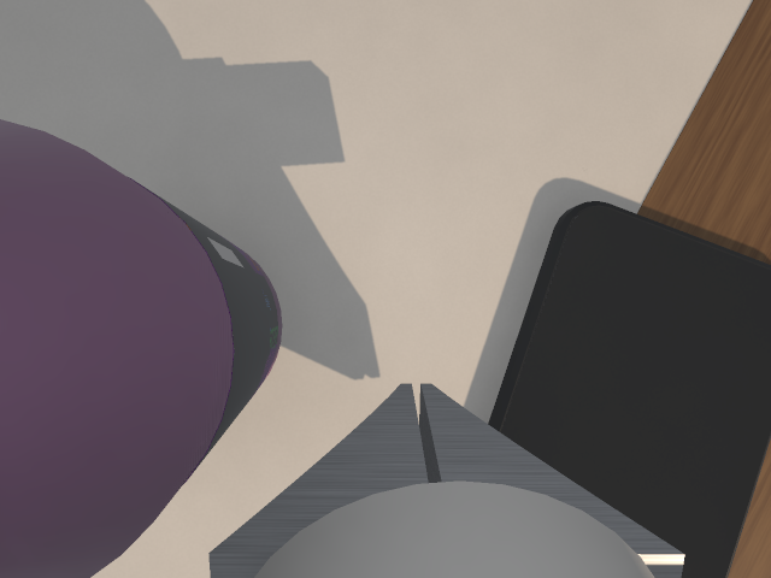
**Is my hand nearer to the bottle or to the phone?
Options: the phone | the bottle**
the phone

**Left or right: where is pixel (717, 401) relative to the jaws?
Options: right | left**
right

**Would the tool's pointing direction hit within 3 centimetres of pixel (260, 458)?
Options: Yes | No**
No

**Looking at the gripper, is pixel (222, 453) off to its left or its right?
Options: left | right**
left

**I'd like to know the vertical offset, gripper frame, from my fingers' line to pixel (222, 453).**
down 1.6 centimetres

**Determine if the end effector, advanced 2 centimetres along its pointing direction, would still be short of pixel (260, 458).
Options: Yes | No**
No

